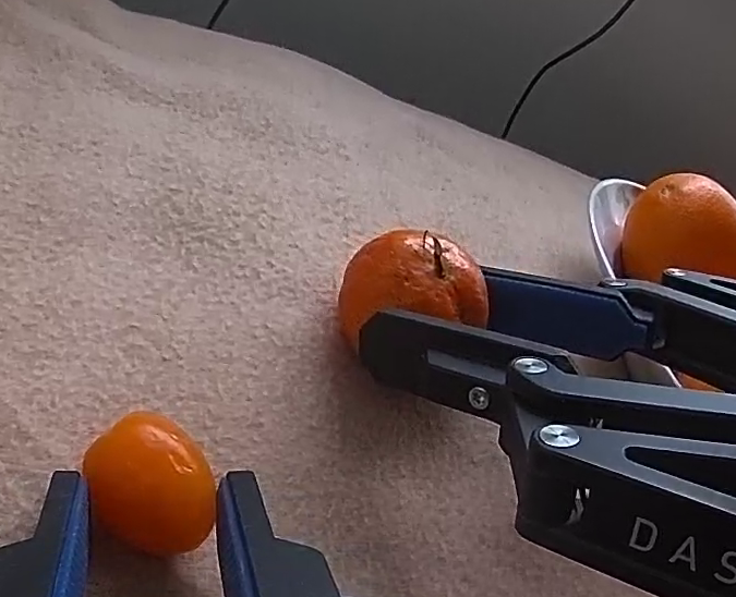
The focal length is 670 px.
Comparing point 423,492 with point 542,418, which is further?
point 423,492

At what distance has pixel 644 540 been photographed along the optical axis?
3.67 inches

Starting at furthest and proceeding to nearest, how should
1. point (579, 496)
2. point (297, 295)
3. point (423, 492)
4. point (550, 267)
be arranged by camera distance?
point (550, 267) → point (297, 295) → point (423, 492) → point (579, 496)

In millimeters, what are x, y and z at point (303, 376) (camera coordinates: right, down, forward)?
(-16, 20, 169)

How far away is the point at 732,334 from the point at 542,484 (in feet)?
0.292

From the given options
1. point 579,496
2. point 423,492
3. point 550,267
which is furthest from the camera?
point 550,267

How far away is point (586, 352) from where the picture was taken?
0.180 metres

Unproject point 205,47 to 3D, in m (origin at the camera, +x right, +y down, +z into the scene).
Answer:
(-0.062, -0.104, 0.257)

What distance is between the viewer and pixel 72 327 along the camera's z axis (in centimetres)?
14.1

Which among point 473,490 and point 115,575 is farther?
point 473,490

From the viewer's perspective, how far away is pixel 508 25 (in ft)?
1.475

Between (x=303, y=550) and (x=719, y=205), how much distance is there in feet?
0.775

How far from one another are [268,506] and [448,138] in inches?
8.53

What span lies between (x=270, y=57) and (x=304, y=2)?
14.9 centimetres

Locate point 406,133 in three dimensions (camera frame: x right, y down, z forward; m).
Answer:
(0.019, -0.071, 0.288)

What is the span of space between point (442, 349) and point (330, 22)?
12.89 inches

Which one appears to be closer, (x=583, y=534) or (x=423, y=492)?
(x=583, y=534)

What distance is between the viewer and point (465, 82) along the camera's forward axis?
0.475 metres

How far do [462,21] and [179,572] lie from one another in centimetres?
41.7

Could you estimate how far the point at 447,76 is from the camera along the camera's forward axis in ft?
1.535

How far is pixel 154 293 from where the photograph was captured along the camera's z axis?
0.529 feet

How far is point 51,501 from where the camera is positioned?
0.322 feet

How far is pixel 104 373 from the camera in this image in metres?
0.138
